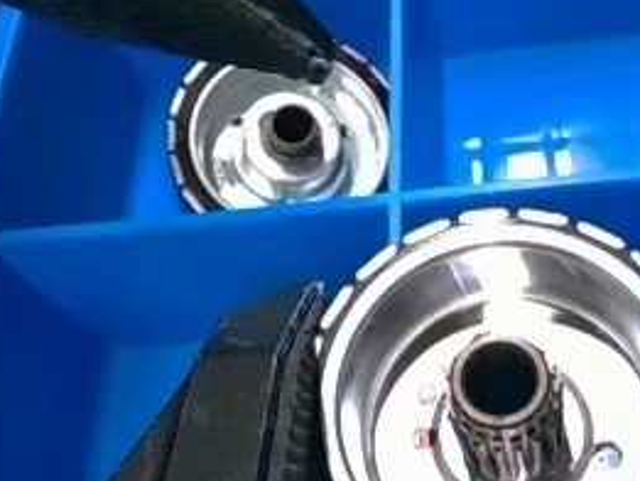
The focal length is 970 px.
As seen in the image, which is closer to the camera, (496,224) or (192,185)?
(496,224)

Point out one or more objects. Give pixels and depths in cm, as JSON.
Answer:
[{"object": "roller", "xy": [508, 455], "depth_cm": 8.1}]

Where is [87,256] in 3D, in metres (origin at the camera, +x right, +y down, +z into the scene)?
(-0.030, 0.002, 0.129)

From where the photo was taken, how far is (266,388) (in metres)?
0.079

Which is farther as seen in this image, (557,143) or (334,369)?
(557,143)

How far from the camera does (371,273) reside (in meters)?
0.090

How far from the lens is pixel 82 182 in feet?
0.504

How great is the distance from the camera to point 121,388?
0.151m

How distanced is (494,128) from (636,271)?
8.0 cm

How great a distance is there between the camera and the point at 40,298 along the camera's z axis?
0.139 metres

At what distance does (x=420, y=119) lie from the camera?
0.144 m

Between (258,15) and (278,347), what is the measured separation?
0.038 meters

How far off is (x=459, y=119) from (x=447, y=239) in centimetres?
7.8

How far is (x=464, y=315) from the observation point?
92mm

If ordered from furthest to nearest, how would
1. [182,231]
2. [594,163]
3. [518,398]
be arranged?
[594,163] > [182,231] > [518,398]

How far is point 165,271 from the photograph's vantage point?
132mm

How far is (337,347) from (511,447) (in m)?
0.018

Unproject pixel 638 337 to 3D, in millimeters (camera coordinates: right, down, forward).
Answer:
(28, 9, 84)
